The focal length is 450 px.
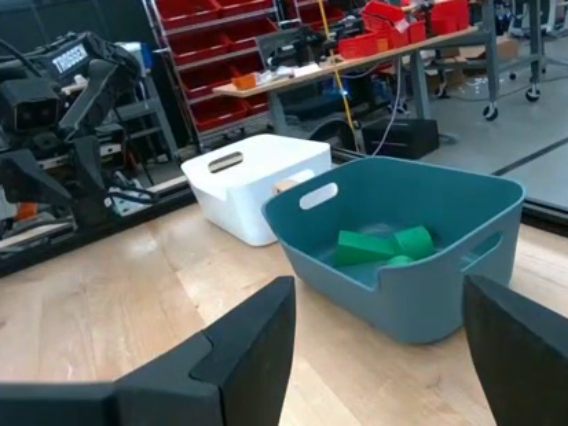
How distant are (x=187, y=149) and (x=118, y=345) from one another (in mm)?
3725

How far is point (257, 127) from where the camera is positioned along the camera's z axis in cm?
410.7

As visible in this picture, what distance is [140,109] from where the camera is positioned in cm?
373.3

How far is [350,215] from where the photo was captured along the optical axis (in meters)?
0.456

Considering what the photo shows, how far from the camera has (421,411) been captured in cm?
25.7

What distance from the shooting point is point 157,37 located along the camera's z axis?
3.726 m

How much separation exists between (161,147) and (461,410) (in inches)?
152.96

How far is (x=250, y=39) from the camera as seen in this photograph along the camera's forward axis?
3.908 m

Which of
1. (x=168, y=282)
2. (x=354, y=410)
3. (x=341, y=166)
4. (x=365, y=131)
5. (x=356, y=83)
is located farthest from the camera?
(x=356, y=83)

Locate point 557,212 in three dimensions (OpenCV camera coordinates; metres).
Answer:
(0.248, -0.001, 0.377)

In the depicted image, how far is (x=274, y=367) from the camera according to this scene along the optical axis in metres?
0.083

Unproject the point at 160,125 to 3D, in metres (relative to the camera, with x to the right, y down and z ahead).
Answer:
(-1.005, -0.718, 3.801)

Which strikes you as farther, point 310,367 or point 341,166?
point 341,166

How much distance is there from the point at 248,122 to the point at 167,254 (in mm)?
3618

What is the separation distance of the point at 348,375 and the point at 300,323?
0.251ft

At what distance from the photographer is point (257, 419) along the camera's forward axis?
0.075 meters

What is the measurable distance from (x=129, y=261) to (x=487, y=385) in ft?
1.780

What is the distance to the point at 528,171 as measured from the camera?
2.376m

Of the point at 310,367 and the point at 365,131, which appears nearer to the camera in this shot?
the point at 310,367

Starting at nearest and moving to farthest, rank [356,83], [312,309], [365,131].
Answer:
1. [312,309]
2. [365,131]
3. [356,83]

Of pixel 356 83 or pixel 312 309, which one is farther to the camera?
pixel 356 83

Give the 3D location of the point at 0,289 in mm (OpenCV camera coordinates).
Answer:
(-357, 97, 605)

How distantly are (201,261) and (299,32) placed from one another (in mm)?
2451
